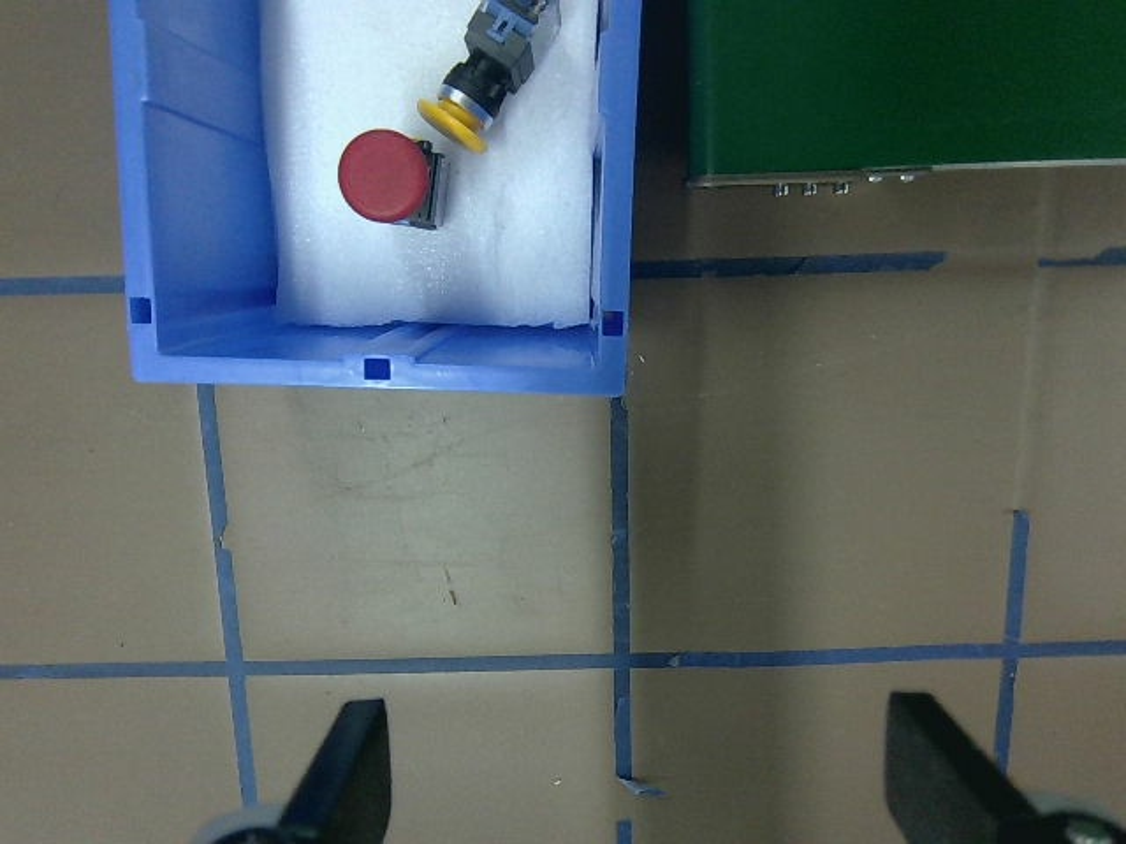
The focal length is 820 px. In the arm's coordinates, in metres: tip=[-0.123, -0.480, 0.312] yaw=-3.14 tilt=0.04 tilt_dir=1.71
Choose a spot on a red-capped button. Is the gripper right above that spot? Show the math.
Red-capped button: at (384, 174)
Spot straight below the gripper: (589, 439)
Error right in the image ≈ -0.086 m
Error up in the image ≈ 0.135 m
Image right, in the arm's axes = (cos(yaw), sin(yaw)) = (cos(-3.14), sin(-3.14)) = (-1.000, -0.002)
Image up, in the arm's axes = (-sin(yaw), cos(yaw)) = (0.002, -1.000)
Move = error right * image right + error up * image up = -0.086 * (-1.000, -0.002) + 0.135 * (0.002, -1.000) = (0.086, -0.135) m
Goal = tip + move = (-0.123, -0.480) + (0.086, -0.135) = (-0.037, -0.615) m
Length of the move = sqrt(0.086^2 + (-0.135)^2) = 0.160 m
Lined up (within 0.02 m)? 0.160 >= 0.02, so no
